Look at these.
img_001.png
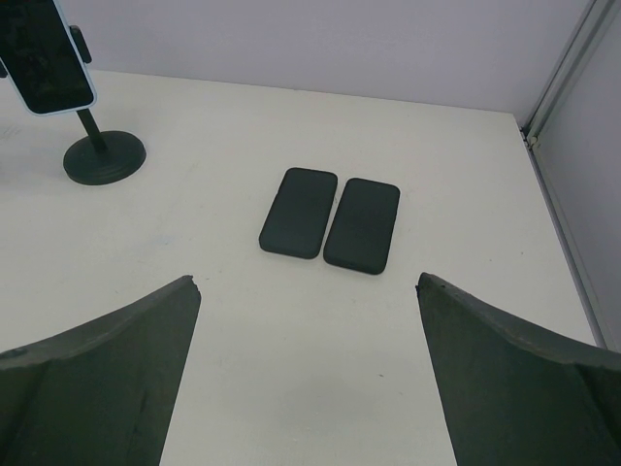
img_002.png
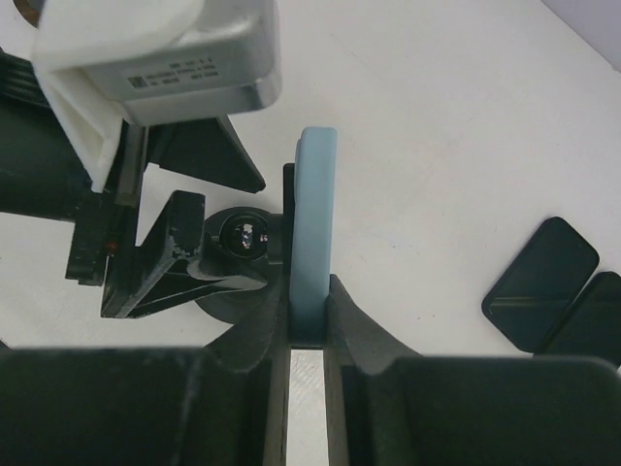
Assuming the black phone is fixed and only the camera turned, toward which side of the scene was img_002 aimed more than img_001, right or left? Left.
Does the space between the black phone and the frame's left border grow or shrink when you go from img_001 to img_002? Grow.
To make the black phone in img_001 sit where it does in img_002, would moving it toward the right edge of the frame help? Yes.
